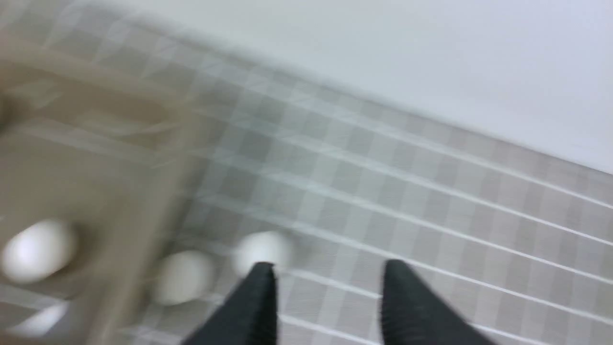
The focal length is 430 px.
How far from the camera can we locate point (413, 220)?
41.3 centimetres

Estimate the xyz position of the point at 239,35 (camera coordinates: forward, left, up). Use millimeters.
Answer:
(403, 71, 134)

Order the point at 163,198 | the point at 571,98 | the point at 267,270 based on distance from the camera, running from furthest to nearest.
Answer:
the point at 571,98
the point at 163,198
the point at 267,270

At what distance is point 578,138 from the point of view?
42.4 cm

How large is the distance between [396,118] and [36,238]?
1.100ft

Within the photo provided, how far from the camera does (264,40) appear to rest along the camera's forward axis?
0.400 meters

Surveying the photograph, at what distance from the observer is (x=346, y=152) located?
1.390 feet

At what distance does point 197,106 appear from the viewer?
313 mm

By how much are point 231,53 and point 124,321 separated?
0.271 meters

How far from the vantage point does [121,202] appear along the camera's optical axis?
0.383m

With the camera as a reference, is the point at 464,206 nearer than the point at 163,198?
No

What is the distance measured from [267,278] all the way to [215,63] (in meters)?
0.366

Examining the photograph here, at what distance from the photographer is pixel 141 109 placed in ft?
1.079

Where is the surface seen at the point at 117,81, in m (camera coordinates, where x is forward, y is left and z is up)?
(0.309, 0.140, 0.070)

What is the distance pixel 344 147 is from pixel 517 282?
20.6 centimetres

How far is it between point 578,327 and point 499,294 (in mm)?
75

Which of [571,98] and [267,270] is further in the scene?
[571,98]

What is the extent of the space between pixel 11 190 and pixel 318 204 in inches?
10.58

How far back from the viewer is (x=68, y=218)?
0.375m

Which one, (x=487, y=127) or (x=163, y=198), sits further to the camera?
(x=487, y=127)

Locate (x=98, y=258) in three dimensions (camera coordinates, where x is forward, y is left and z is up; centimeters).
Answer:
(36.7, 18.2, -6.6)

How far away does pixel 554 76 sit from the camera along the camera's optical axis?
34.0 cm

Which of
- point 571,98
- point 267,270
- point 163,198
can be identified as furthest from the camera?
point 571,98
